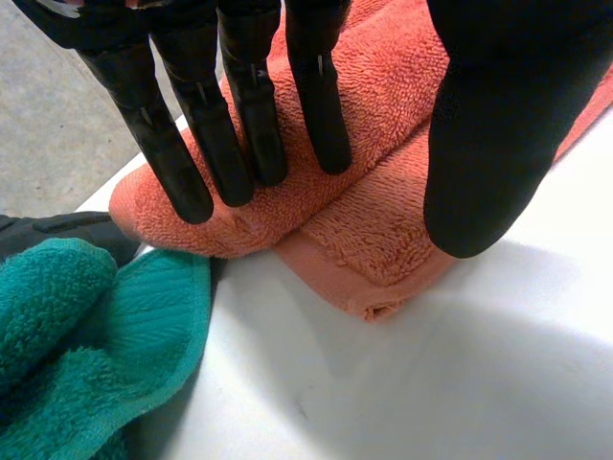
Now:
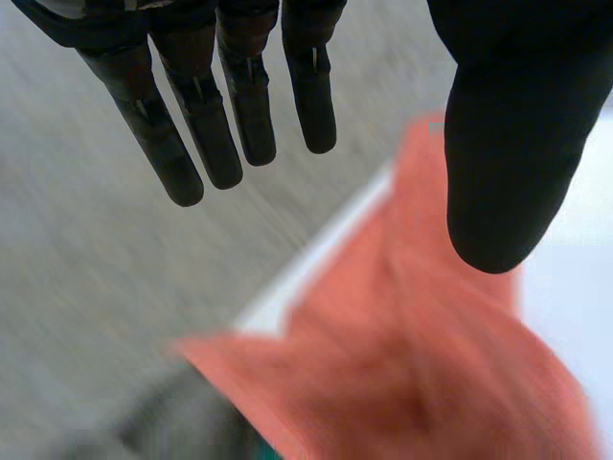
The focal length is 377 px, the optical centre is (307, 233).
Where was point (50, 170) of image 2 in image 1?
out of view
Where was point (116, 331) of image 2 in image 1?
out of view
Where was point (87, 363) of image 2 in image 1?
out of view
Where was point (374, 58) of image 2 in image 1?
out of view
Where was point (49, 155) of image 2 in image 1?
out of view
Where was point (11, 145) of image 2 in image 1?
out of view
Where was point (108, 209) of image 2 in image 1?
out of view
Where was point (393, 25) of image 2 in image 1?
out of view
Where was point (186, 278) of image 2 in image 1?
out of view
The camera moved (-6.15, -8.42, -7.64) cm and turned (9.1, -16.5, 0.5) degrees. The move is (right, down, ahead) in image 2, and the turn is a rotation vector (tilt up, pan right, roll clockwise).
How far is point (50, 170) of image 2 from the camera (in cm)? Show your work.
In image 1: out of view, so can't triangulate
Depth by eye ≈ 54.3 cm
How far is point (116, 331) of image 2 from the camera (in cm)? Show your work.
In image 1: out of view, so can't triangulate
Depth by eye ≈ 58.3 cm
